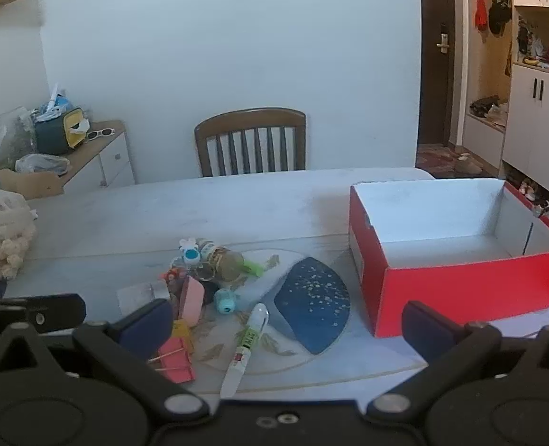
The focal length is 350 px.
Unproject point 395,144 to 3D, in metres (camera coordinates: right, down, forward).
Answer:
(0.539, -0.352, 1.495)

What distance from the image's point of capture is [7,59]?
921mm

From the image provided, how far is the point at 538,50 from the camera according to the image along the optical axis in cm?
185.4

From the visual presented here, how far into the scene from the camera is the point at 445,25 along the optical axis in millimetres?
2545

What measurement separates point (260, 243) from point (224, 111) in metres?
0.95

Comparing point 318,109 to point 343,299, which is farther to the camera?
point 318,109

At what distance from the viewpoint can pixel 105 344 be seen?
78 millimetres

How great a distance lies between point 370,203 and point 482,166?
105.26 inches

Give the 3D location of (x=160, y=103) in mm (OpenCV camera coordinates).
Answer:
(-475, -492, 1352)

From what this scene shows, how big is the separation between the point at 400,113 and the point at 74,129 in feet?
4.33

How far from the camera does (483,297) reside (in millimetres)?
356

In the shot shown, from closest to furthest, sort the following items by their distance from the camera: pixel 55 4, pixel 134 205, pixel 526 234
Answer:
1. pixel 526 234
2. pixel 134 205
3. pixel 55 4

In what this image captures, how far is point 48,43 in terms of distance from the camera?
1159 mm

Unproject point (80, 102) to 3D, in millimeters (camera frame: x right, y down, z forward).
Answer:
(-849, -523, 1310)

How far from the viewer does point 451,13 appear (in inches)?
97.86

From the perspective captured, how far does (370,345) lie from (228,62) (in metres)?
1.23

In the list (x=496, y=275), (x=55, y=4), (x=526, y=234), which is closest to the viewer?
(x=496, y=275)

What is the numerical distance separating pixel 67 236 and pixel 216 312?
0.42 metres

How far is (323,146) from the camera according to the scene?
1483 millimetres

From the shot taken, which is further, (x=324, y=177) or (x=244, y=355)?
(x=324, y=177)

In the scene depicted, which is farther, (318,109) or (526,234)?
(318,109)

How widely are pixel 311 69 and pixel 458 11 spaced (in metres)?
2.22

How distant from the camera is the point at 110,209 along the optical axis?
752 millimetres
